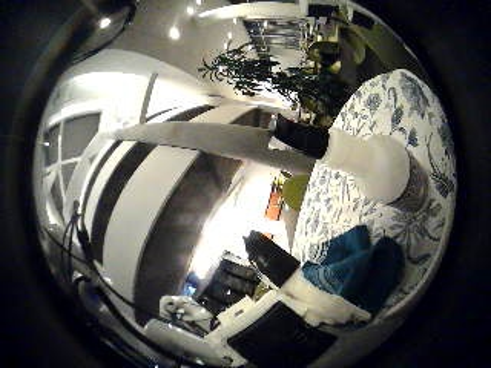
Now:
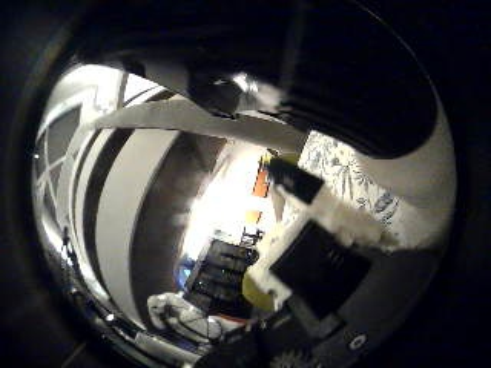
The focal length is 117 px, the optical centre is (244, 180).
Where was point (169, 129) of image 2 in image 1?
[190, 149]
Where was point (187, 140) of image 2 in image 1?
[206, 160]
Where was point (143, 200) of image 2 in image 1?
[160, 211]
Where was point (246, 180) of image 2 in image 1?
[258, 201]
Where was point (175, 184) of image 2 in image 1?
[192, 200]
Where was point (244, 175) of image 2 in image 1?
[257, 198]
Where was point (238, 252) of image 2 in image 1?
[247, 274]
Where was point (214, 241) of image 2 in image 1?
[222, 261]
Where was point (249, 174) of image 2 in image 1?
[261, 196]
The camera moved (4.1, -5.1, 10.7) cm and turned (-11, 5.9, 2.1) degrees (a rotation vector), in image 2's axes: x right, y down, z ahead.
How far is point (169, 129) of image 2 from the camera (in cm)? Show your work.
Same point in image 1: (190, 149)
Lens distortion: too large to triangulate
Depth by eye: about 180.2 cm
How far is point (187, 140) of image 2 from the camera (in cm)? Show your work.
Same point in image 1: (206, 160)
Lens distortion: too large to triangulate
Depth by eye: about 203.4 cm
